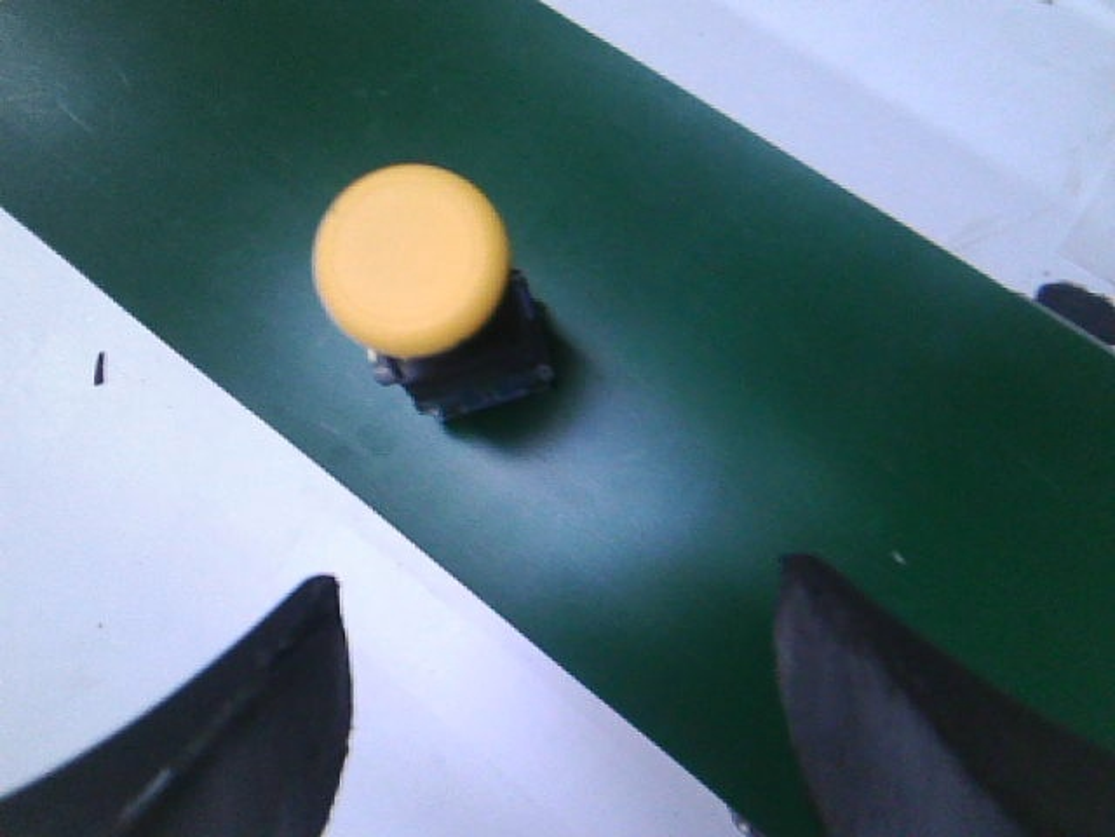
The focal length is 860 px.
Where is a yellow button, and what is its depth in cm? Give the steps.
Location: (412, 251)
Edges: (314, 260), (509, 260)
Span in pixels = 509 - 314 = 195 px
Physical span ≈ 3.6 cm
Distance = focal length · physical span / span in pixels = 860 · 3.6 / 195 = 15.9 cm
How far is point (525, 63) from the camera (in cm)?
25.1
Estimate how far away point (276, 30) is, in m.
0.26
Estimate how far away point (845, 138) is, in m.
0.31
